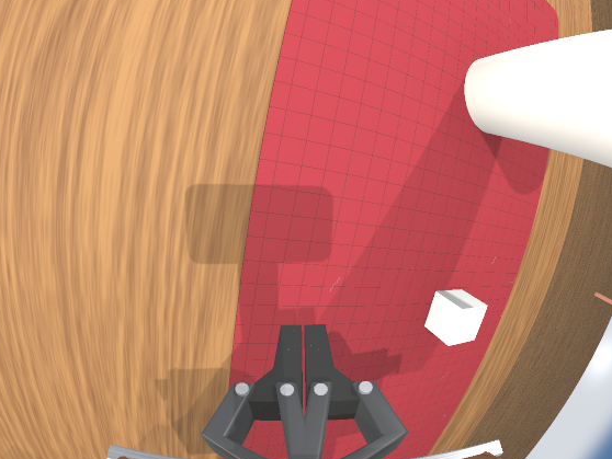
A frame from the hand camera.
<question>From where this photo was taken, how far away is the cup at column 573, row 96? Round it.</question>
<answer>Roughly 9 centimeters.</answer>
<question>In this photo, does the block at column 455, row 317 lie less than 7.2 centimeters from the point the shot was taken from? Return a boolean.</question>
<answer>False</answer>
<question>Which of the spot at pixel column 559, row 176 and the spot at pixel column 365, row 83 is at the front, depth-wise?</question>
<answer>The spot at pixel column 365, row 83.</answer>
<question>From where this photo was taken, how far away is the spot at pixel column 395, row 127? Round it.</question>
<answer>Roughly 15 centimeters.</answer>
<question>How far is the spot at pixel column 20, row 78 from me, looking through this camera? Round it.</question>
<answer>Roughly 9 centimeters.</answer>
<question>Has the spot at pixel column 551, row 155 got more than 30 centimeters of space between it and the camera? Return a boolean.</question>
<answer>False</answer>
